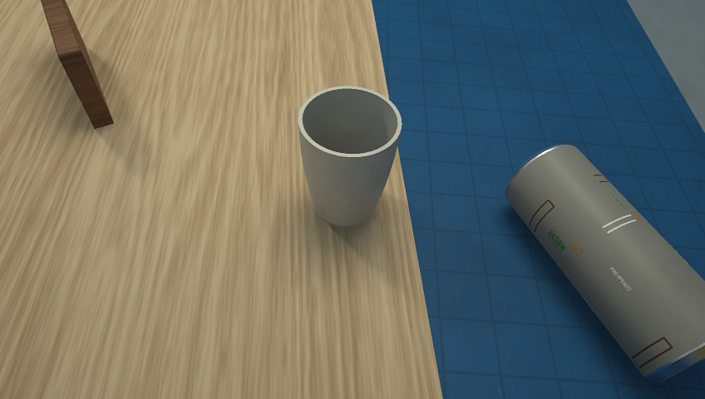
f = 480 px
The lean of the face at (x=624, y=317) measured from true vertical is 15°.
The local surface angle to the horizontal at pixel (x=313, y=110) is 89°.
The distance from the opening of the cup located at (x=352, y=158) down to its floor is 6.8 centimetres.
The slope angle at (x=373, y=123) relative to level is 86°.
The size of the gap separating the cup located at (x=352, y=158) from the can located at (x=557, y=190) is 7.6 centimetres.
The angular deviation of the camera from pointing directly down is 38°.
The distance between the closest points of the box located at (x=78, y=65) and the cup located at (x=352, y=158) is 15.4 centimetres.
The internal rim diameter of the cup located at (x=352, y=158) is 5.3 centimetres.
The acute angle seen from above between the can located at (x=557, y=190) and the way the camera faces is 27°.
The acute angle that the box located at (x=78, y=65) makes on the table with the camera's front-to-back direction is 33°.
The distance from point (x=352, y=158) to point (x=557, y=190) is 12.2 centimetres.
